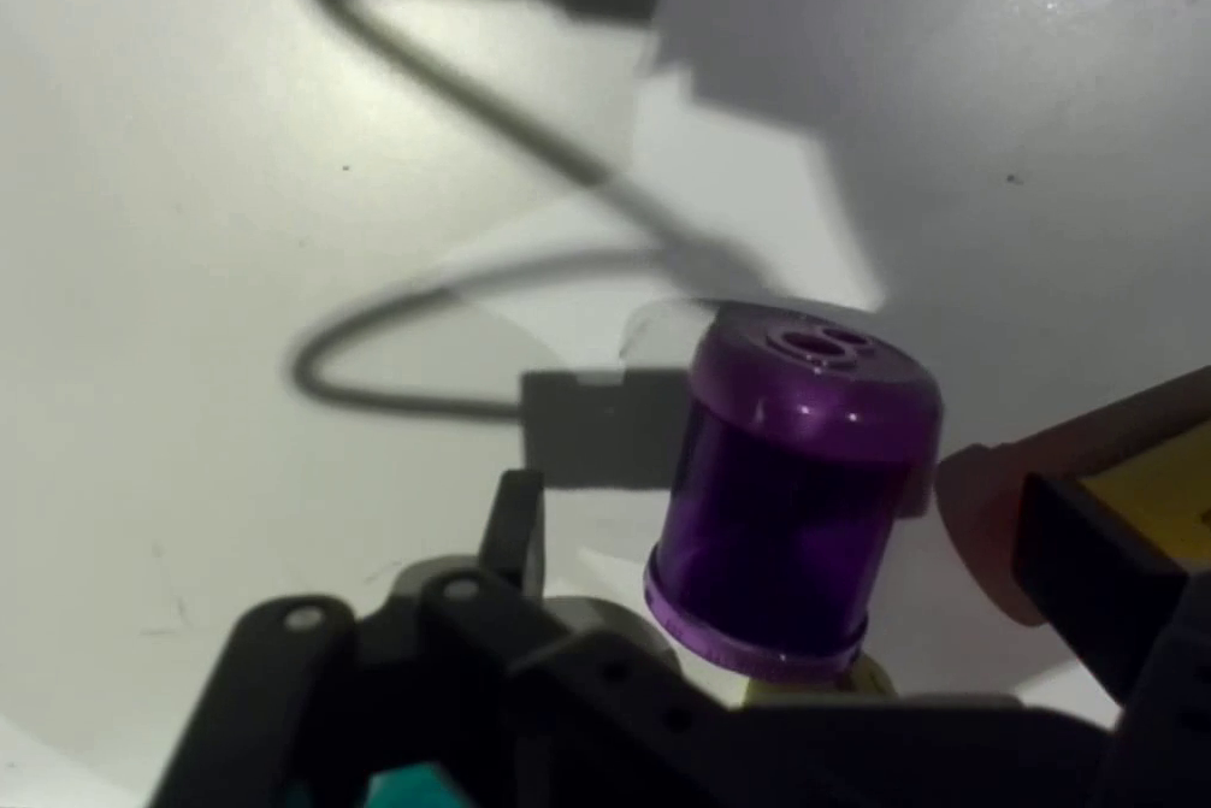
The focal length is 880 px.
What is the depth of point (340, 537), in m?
0.21
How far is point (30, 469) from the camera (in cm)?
20.5
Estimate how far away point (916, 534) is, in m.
0.21
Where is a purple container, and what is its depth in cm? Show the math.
Location: (775, 519)
Edge pixels: (675, 473), (895, 522)
Size in pixels = sqrt((895 - 675)^2 + (522 - 473)^2) = 225 px
True size ≈ 4.2 cm
Depth = focal length * true size / size in pixels = 880 * 4.2 / 225 = 16.4 cm
